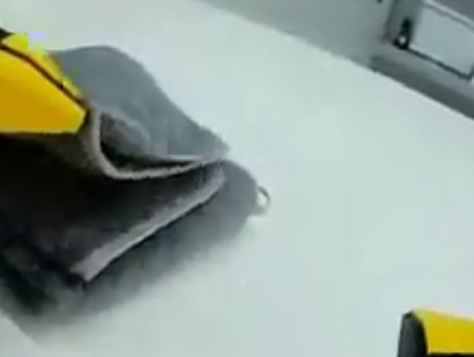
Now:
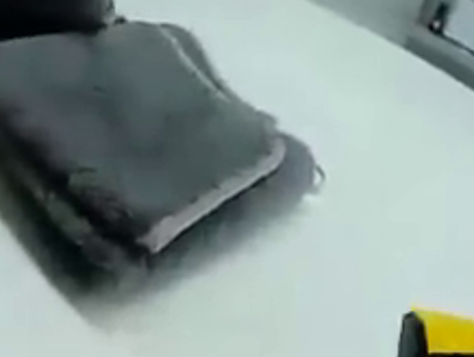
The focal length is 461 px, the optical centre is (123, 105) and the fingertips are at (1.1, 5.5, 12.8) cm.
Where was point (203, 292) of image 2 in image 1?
[141, 315]
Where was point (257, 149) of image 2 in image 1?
[196, 177]
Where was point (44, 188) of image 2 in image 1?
out of view
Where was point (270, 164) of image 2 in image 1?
[208, 191]
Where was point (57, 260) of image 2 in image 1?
[5, 287]
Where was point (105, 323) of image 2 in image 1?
[52, 345]
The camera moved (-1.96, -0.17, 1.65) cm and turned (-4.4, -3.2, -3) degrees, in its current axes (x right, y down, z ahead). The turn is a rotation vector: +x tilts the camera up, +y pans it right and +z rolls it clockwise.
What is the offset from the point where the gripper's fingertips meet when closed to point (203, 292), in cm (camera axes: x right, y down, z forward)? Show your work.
Same point in image 1: (141, 315)
Lens distortion: too large to triangulate
Depth by eye ~ 20.5 cm
Right of the camera ~ 3.8 cm
Down from the camera ~ 8.9 cm
Offset = (right, down, depth) - fingertips = (3.8, 8.9, 20.5) - (1.1, 5.5, 12.8) = (2.7, 3.4, 7.7) cm
Between the fingers? no
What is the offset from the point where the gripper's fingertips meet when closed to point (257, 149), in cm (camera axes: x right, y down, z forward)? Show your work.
Same point in image 1: (196, 177)
Lens distortion: too large to triangulate
Depth by eye ~ 24.2 cm
Right of the camera ~ 7.3 cm
Down from the camera ~ 2.4 cm
Offset = (right, down, depth) - fingertips = (7.3, 2.4, 24.2) - (1.1, 5.5, 12.8) = (6.2, -3.1, 11.4) cm
Between the fingers? no
